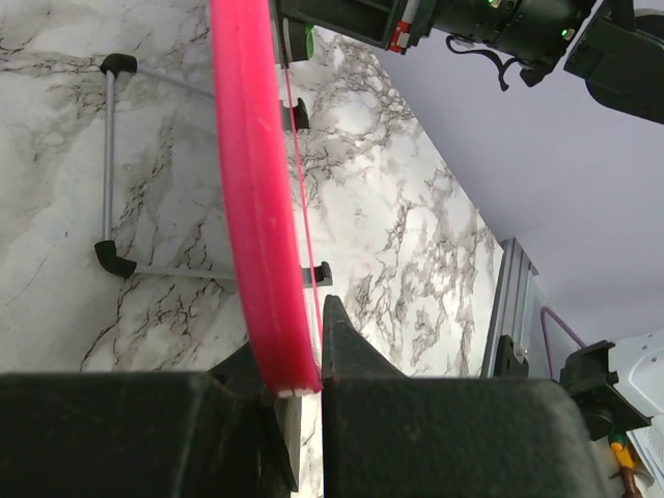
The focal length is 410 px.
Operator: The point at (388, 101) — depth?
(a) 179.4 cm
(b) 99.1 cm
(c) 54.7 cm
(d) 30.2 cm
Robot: c
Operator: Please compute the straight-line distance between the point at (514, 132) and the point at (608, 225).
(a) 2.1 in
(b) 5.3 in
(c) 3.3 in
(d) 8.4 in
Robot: d
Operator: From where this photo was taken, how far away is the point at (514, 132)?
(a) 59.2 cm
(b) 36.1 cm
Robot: a
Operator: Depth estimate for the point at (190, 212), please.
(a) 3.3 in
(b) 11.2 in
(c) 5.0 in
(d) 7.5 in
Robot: b
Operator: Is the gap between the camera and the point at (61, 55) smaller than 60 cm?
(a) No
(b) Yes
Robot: b
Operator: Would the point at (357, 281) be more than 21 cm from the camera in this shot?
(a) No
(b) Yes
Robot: b
